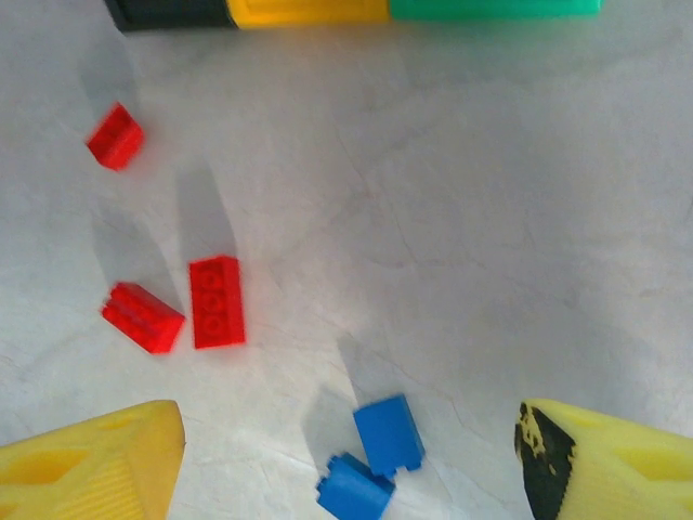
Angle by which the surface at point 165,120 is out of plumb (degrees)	90°
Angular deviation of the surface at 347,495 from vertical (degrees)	90°
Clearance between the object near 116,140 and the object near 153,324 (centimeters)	10.0 centimetres
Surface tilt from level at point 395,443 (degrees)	1°
